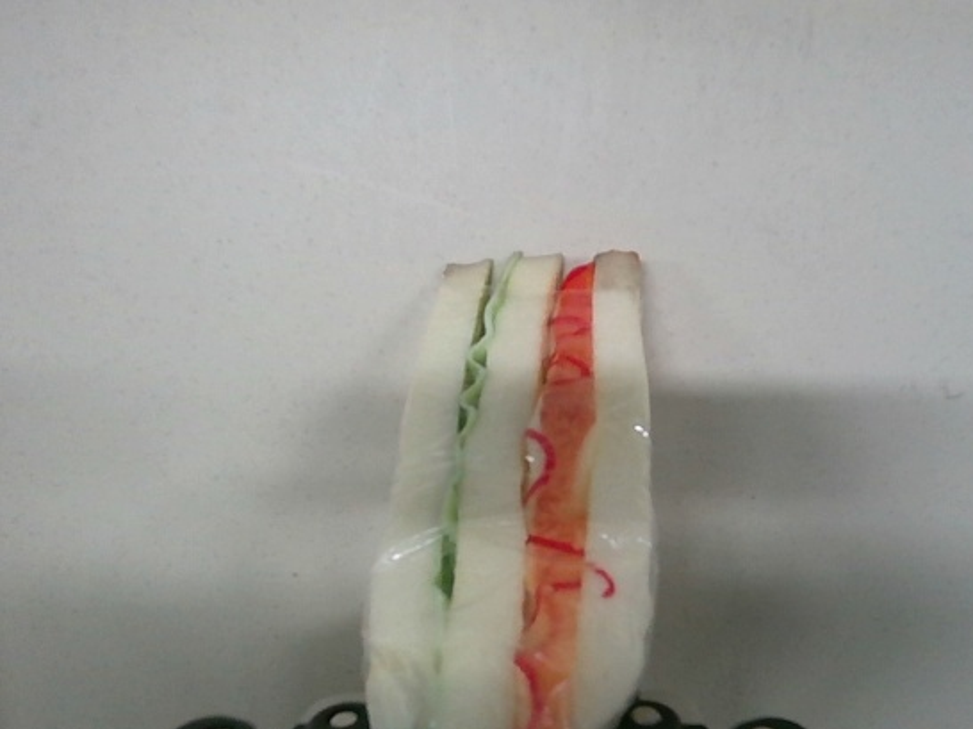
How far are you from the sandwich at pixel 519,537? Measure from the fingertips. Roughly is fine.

0.06 m.

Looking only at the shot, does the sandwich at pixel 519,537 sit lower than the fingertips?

No.

